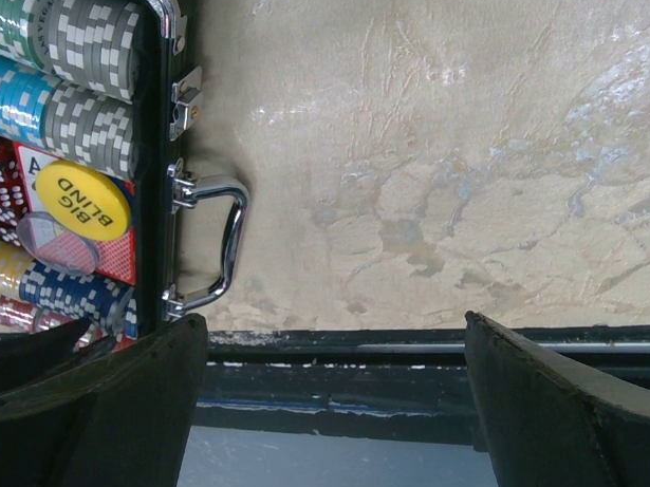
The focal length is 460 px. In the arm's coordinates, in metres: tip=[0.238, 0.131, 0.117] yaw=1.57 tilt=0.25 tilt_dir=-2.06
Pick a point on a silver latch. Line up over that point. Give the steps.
Silver latch: pixel (187, 96)
Where the gripper would land: (383, 158)
Error right in the image ≈ -0.083 m
Error up in the image ≈ 0.038 m
Image right, in the arm's axes = (cos(yaw), sin(yaw)) = (cos(1.57), sin(1.57)) = (0.001, 1.000)
Image up, in the arm's axes = (-sin(yaw), cos(yaw)) = (-1.000, 0.001)
Move = error right × image right + error up × image up = -0.083 × (0.001, 1.000) + 0.038 × (-1.000, 0.001) = (-0.038, -0.083) m
New position = tip + move = (0.238, 0.131) + (-0.038, -0.083) = (0.200, 0.048) m
Length of the move = √((-0.038)² + (-0.083)²) = 0.091 m
Lined up already (within 0.02 m)? 0.091 ≥ 0.02, so no
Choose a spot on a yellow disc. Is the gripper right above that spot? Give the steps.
Yellow disc: pixel (84, 200)
Where the gripper would land: (383, 158)
Error right in the image ≈ -0.149 m
Error up in the image ≈ -0.018 m
Image right, in the arm's axes = (cos(yaw), sin(yaw)) = (cos(1.57), sin(1.57)) = (0.001, 1.000)
Image up, in the arm's axes = (-sin(yaw), cos(yaw)) = (-1.000, 0.001)
Move = error right × image right + error up × image up = -0.149 × (0.001, 1.000) + (-0.018) × (-1.000, 0.001) = (0.018, -0.149) m
New position = tip + move = (0.238, 0.131) + (0.018, -0.149) = (0.256, -0.018) m
Length of the move = √(0.018² + (-0.149)²) = 0.150 m
Lined up (within 0.02 m)? 0.150 ≥ 0.02, so no
